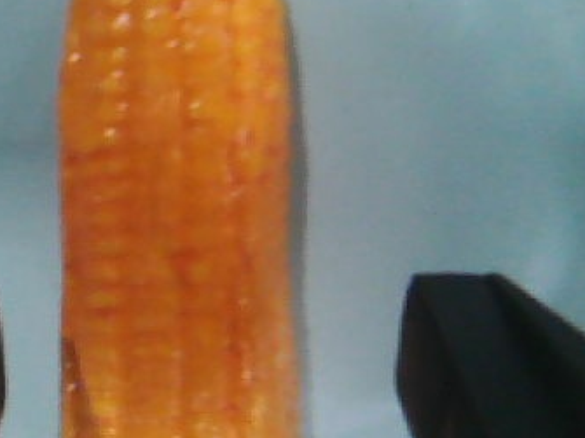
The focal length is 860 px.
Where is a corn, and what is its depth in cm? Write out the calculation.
Position in the image: (178, 356)
Endpoints: (61, 194), (287, 194)
Apparent size = 287 − 61 = 226 px
Physical size ≈ 3.8 cm
Distance = focal length × physical size ÷ apparent size = 860 × 3.8 ÷ 226 = 14.5 cm
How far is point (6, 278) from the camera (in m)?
0.183
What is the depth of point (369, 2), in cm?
16.0
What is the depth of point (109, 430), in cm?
14.1
